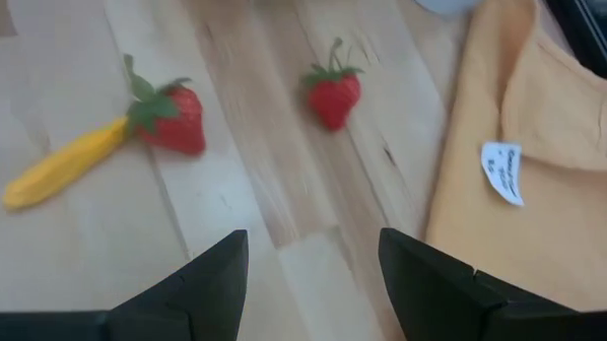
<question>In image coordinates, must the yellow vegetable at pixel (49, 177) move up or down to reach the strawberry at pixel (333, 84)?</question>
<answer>up</answer>
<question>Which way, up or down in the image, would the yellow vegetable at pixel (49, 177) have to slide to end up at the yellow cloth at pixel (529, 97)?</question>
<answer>up</answer>
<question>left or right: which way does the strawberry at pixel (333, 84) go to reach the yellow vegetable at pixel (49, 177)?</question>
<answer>left</answer>
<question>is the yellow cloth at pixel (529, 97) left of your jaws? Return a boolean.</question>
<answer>false</answer>
